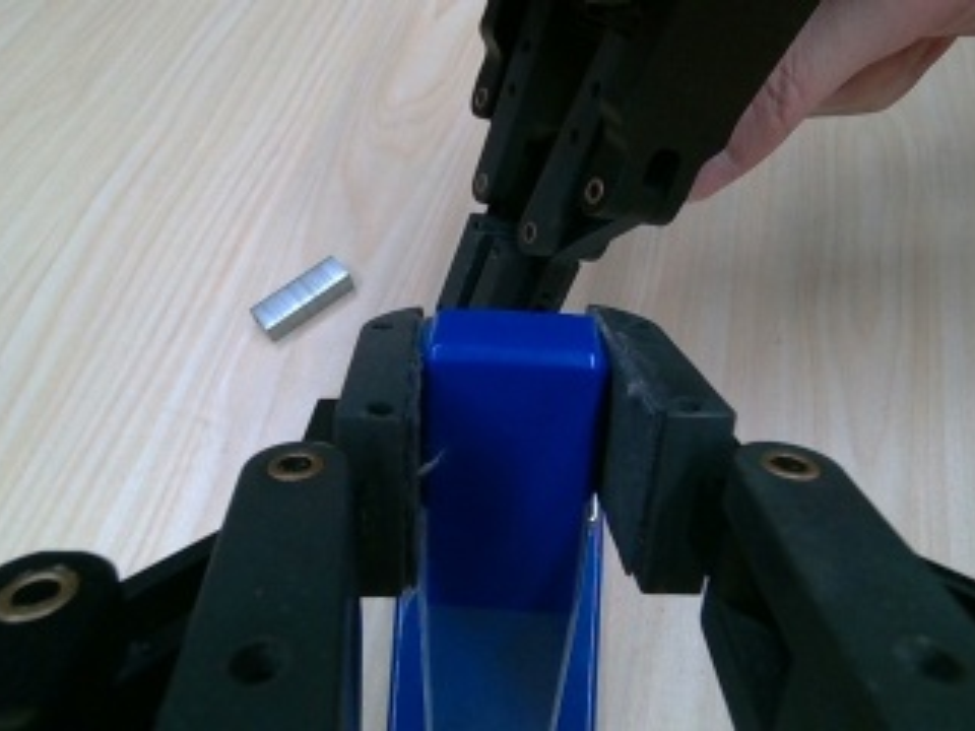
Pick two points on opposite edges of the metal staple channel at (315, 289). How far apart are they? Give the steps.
Physical span ≈ 3.5 cm
Edges: (263, 324), (347, 269)
Apparent span = √((347 − 263)² + (324 − 269)²) = 100 px
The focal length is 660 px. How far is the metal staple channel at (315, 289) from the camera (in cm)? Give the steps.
Depth = focal length × physical span / apparent span = 660 × 3.5 / 100 = 23.1 cm
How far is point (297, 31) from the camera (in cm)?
32.7
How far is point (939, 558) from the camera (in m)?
0.18
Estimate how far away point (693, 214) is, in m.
0.25
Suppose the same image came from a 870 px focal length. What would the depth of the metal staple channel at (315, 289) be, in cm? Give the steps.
Depth = focal length × physical span / apparent span = 870 × 3.5 / 100 = 30.4 cm
